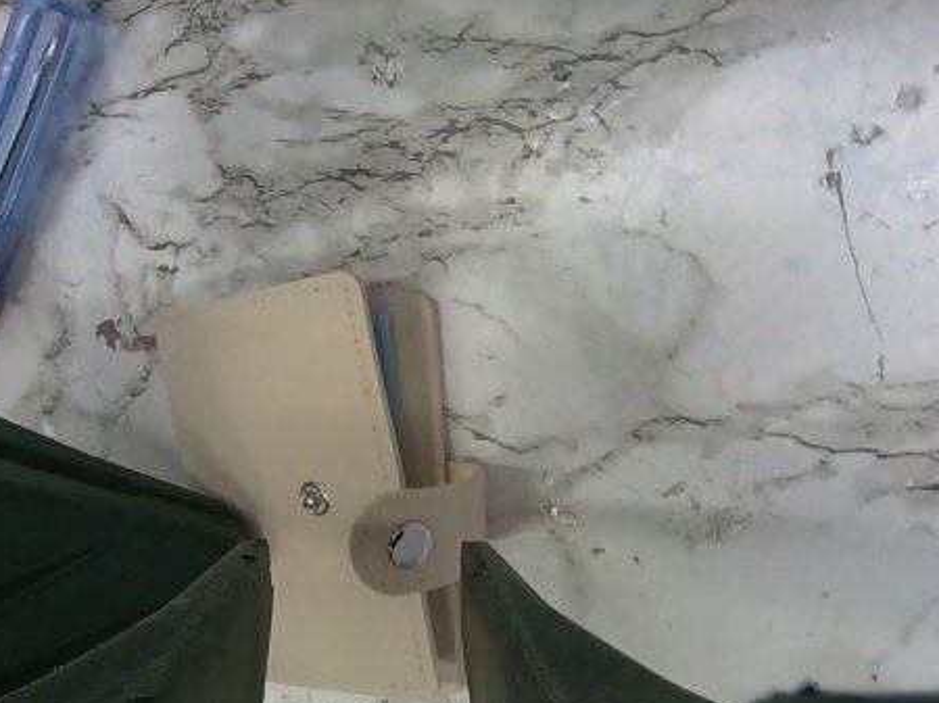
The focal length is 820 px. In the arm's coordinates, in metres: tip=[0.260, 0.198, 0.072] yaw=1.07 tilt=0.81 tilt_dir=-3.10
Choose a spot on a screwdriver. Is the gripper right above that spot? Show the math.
Screwdriver: at (3, 159)
Where the gripper would land: (419, 529)
Offset right in the image ≈ -0.135 m
Offset up in the image ≈ 0.086 m
Image right, in the arm's axes = (cos(yaw), sin(yaw)) = (cos(1.07), sin(1.07)) = (0.480, 0.877)
Image up, in the arm's axes = (-sin(yaw), cos(yaw)) = (-0.877, 0.480)
Move = offset right * image right + offset up * image up = -0.135 * (0.480, 0.877) + 0.086 * (-0.877, 0.480) = (-0.140, -0.077) m
Goal = tip + move = (0.260, 0.198) + (-0.140, -0.077) = (0.120, 0.121) m
Length of the move = sqrt((-0.140)^2 + (-0.077)^2) = 0.160 m
Lined up (within 0.02 m)? 0.160 >= 0.02, so no
